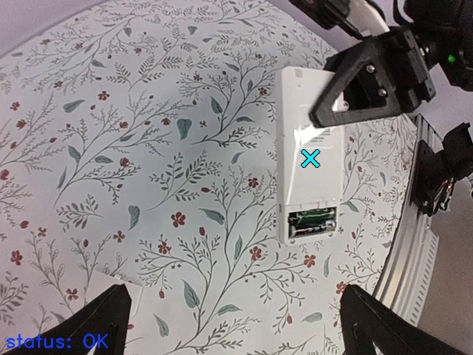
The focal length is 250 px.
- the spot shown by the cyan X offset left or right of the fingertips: Right: 5.4 cm
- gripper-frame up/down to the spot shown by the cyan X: Up: 2.2 cm
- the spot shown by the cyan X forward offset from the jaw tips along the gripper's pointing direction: 10.5 cm
